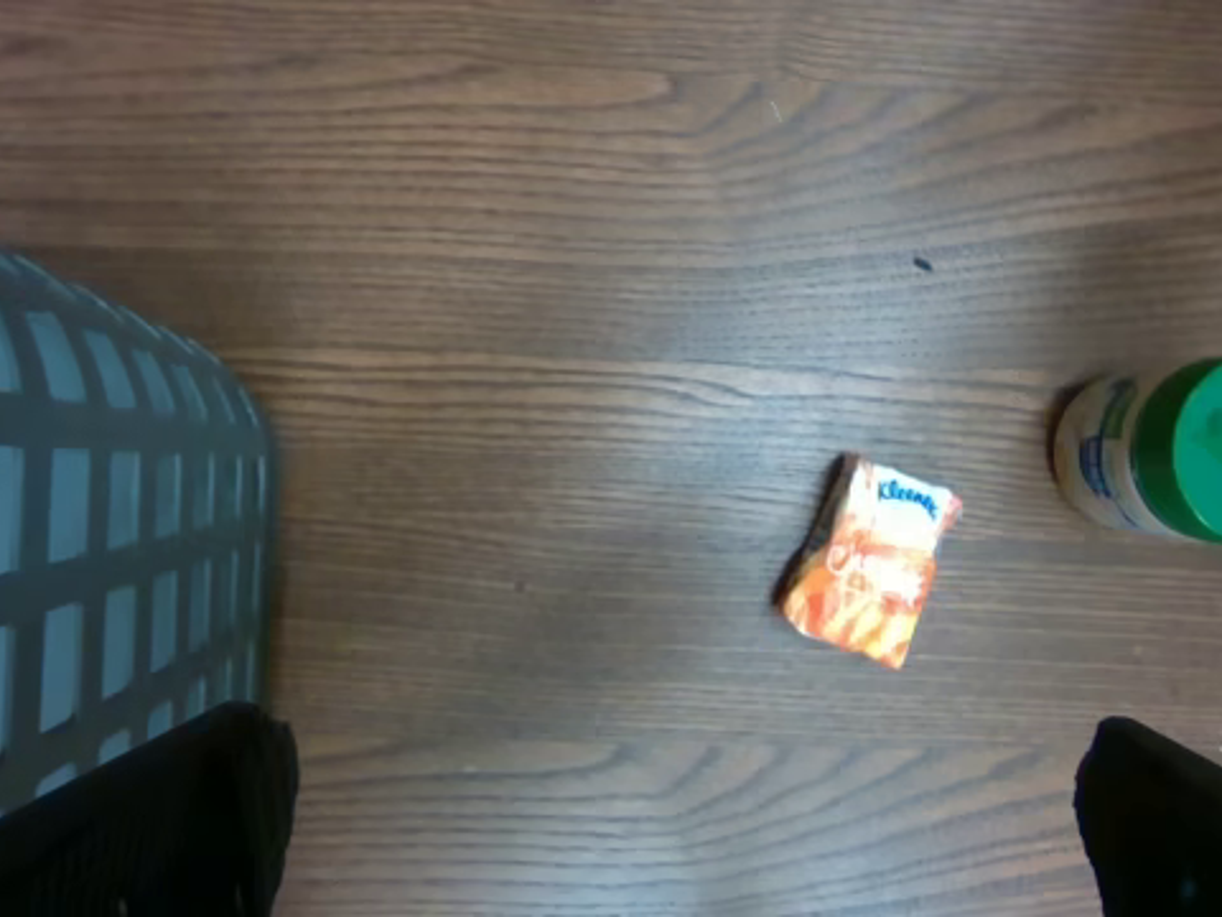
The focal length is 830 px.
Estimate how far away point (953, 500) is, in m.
0.329
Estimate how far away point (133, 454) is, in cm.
20.8
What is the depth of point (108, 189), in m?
0.342
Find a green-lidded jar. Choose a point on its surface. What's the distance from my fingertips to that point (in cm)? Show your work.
Where the fingertips would meet: pixel (671, 754), depth ~ 9.5 cm
Green-lidded jar: pixel (1205, 449), depth ~ 27.5 cm
Forward = object depth - fingertip depth = 27.5 - 9.5 = 18.0 cm
Right of the fingertips ~ 17.7 cm
Down from the fingertips ~ -3.8 cm
Total distance = sqrt(forward**2 + right**2 + down**2) = sqrt(18.0**2 + 17.7**2 + (-3.8)**2) = 25.5 cm
